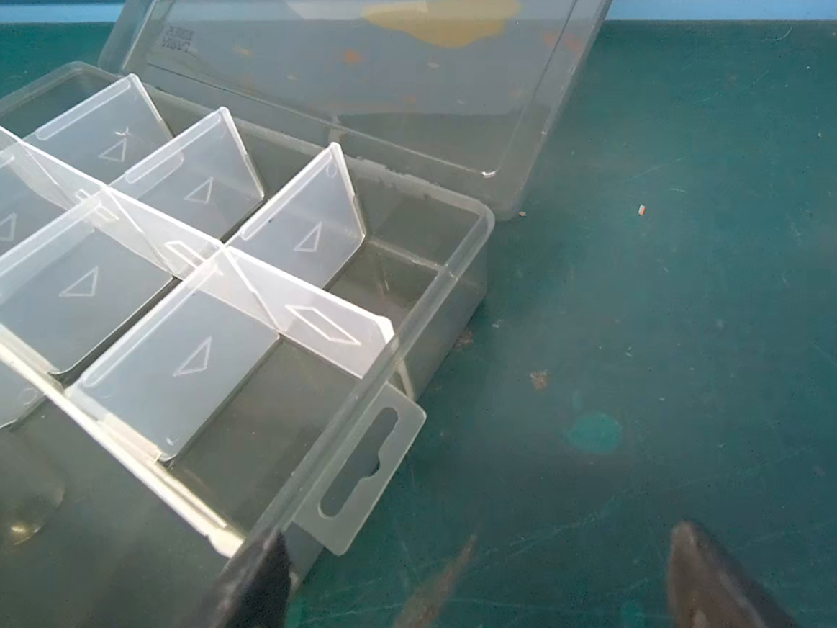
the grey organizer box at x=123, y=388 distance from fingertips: 12.6 centimetres.
